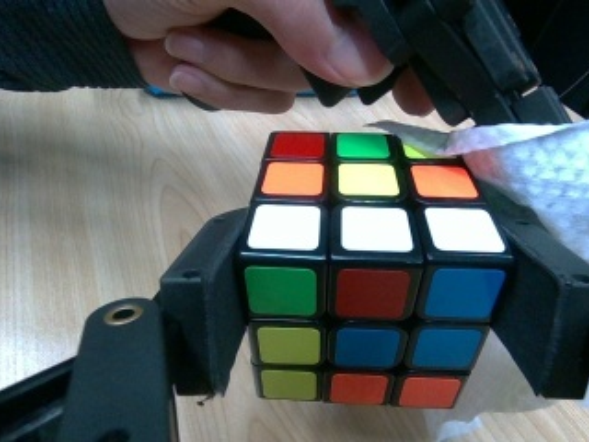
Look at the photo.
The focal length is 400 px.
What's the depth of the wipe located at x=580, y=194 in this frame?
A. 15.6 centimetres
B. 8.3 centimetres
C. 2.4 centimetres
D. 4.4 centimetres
B
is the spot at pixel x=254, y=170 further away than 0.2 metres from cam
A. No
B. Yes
B
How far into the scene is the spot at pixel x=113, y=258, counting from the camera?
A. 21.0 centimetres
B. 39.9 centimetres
A
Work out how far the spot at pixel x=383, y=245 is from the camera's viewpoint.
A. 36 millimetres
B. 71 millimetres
B
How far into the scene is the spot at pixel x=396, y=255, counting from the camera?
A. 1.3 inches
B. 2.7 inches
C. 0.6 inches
B
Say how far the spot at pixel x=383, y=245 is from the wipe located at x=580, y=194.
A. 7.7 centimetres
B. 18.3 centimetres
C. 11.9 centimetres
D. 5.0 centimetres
D
